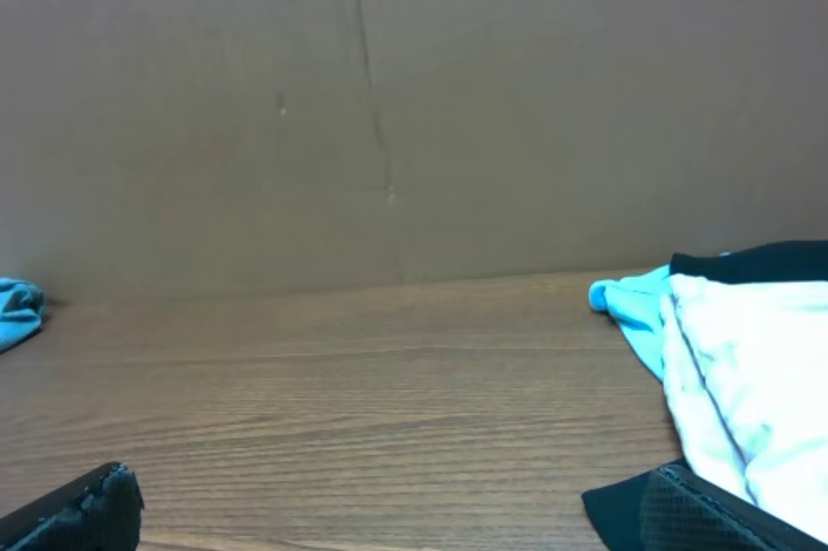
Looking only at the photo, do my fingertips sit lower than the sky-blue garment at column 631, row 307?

Yes

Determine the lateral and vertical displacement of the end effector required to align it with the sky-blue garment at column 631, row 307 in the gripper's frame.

Right by 21.1 centimeters, then down by 13.5 centimeters

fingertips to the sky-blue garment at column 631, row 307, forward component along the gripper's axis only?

Approx. 35.8 centimeters

